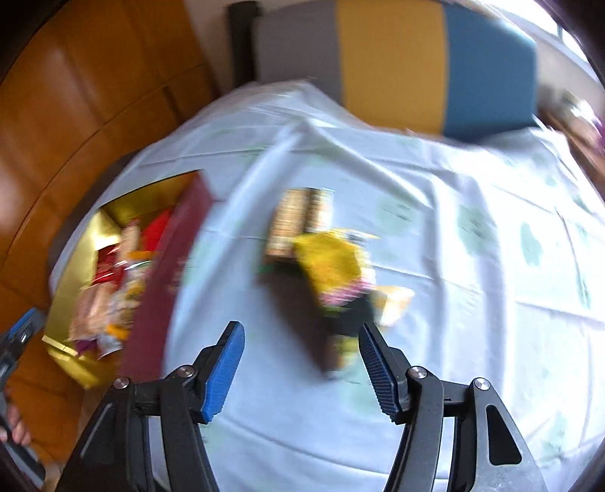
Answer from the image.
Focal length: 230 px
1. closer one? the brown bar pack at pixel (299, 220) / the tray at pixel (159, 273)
The closer one is the tray.
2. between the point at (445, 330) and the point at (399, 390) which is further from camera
The point at (445, 330) is further away.
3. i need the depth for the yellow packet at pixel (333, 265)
16.2 centimetres.
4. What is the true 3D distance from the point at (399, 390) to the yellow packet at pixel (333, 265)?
About 10.4 centimetres, straight-line.
